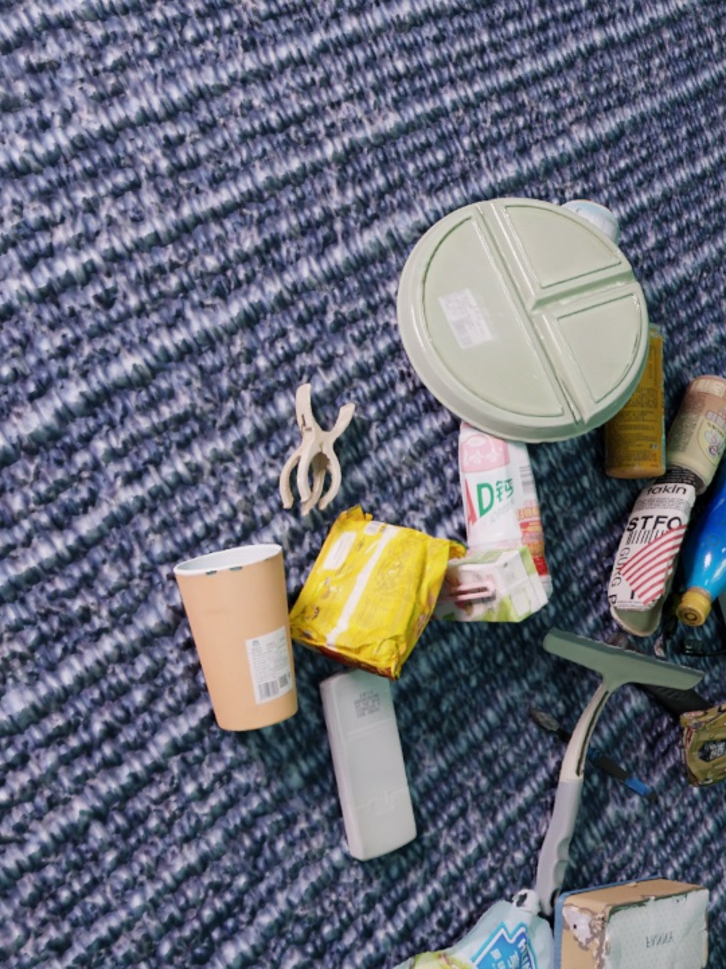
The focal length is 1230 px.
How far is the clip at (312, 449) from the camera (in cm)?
97.5
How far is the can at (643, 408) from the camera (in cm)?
119.3
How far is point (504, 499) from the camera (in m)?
1.04
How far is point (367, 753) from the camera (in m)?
0.97
